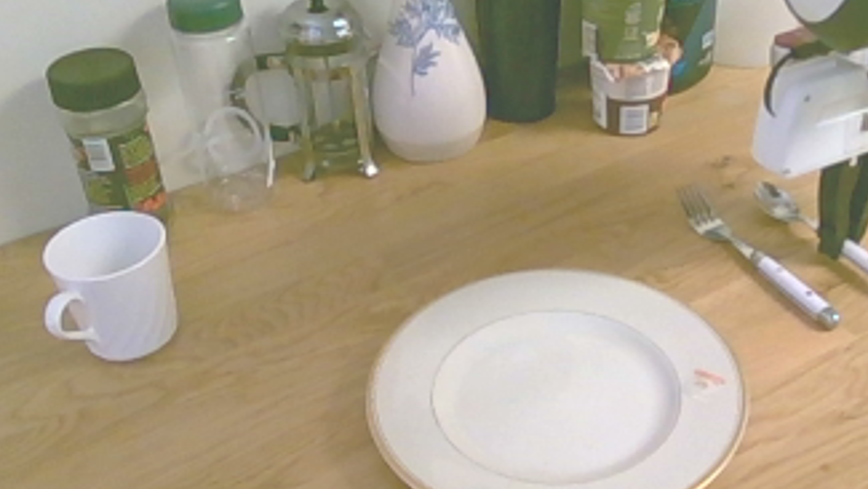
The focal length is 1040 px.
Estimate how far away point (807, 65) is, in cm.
72.9
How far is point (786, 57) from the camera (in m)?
0.716
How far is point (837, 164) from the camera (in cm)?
79.0
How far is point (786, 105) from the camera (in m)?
0.723
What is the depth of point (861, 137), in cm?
77.3
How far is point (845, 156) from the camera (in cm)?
77.6
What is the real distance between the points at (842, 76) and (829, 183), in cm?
10.8
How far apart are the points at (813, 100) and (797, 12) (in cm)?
12.3
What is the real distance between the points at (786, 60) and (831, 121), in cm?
6.4
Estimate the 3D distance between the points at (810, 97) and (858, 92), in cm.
5.1
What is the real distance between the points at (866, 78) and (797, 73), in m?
0.056
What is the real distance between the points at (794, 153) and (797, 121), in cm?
2.6
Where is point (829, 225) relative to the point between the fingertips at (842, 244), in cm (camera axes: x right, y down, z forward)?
-1.6, -1.5, -1.6
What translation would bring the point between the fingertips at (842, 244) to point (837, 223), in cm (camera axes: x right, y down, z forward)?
-1.3, -1.6, -2.7
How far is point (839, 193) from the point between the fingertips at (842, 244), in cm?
6.4
